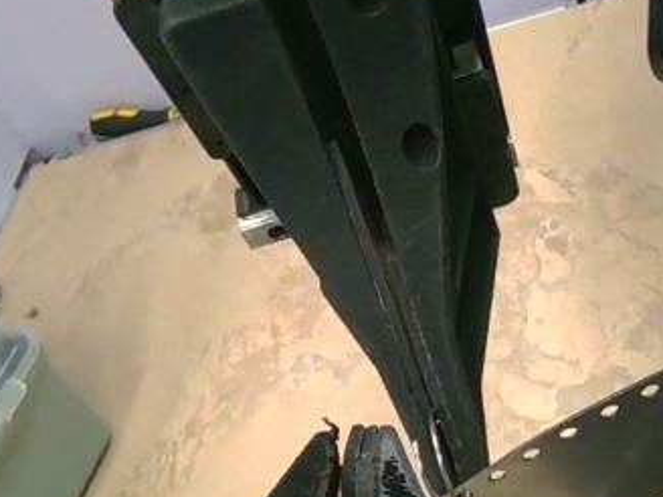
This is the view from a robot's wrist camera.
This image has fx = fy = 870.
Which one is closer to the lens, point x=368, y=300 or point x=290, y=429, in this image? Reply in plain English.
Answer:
Looks like point x=368, y=300.
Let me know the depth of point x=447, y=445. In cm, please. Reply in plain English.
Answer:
Looks like 19.1 centimetres.
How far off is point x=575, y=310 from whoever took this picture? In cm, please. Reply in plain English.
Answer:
Close to 54.3 centimetres.
